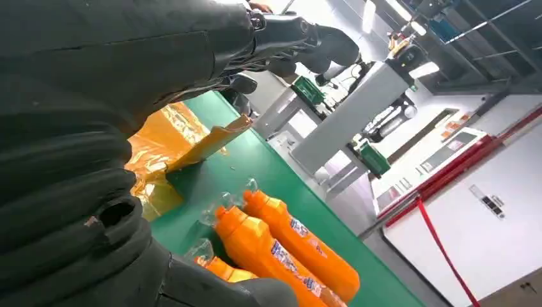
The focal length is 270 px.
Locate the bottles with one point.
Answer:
[294, 245]

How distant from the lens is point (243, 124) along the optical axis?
1.766 feet

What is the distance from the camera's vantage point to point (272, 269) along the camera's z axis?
1.320ft

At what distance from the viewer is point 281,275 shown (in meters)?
0.403

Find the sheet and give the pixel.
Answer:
(160, 137)

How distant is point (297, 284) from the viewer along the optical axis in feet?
1.331
